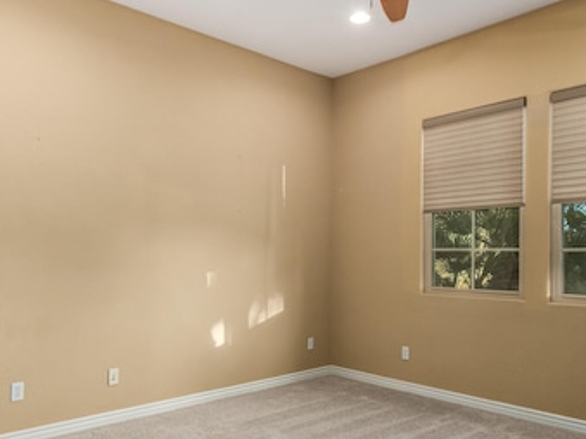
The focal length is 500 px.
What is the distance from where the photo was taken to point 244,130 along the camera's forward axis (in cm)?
458

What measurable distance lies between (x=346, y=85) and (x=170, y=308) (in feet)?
9.33

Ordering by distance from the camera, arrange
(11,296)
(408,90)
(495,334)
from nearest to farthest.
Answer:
1. (11,296)
2. (495,334)
3. (408,90)

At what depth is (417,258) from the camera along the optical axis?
4.44m

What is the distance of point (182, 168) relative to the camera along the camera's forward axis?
413 cm

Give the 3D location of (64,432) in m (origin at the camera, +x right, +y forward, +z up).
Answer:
(-1.54, 3.34, -1.45)

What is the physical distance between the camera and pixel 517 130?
3.91 meters

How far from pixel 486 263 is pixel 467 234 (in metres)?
0.30

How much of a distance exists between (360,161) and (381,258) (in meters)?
0.99

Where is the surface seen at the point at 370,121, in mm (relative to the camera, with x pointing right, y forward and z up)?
(758, 4957, 928)

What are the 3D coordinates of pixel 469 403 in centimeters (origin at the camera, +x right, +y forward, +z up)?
(142, 393, -149)

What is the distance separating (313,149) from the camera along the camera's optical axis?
5.14 metres

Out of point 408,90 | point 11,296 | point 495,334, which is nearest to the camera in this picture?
point 11,296

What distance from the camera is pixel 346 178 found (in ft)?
16.8

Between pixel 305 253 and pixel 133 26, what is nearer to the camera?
pixel 133 26

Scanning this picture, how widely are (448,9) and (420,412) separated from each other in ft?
9.94

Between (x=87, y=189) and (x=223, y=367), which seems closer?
(x=87, y=189)

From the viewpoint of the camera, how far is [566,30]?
3.66 metres

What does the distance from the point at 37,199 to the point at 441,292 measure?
3.20 meters

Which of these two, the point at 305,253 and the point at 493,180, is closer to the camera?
the point at 493,180

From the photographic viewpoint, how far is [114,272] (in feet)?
12.1

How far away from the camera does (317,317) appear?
16.6 ft

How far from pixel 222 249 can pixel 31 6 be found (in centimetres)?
217
